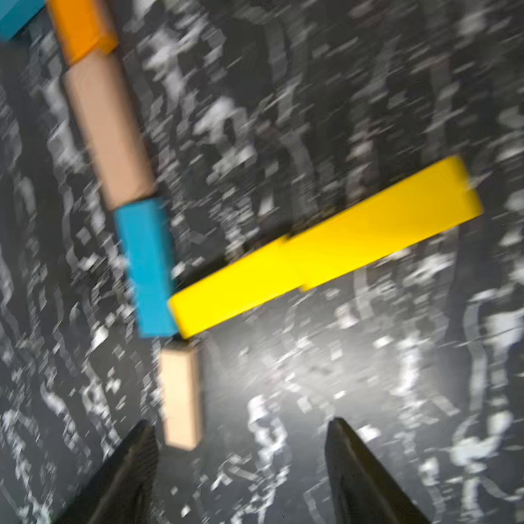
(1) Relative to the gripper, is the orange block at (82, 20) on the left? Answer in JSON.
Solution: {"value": true}
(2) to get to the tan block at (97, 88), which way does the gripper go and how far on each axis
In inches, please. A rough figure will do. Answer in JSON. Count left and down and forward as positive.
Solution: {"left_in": 4, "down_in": -4, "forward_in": 6}
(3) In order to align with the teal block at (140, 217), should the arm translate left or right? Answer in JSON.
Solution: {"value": "left"}
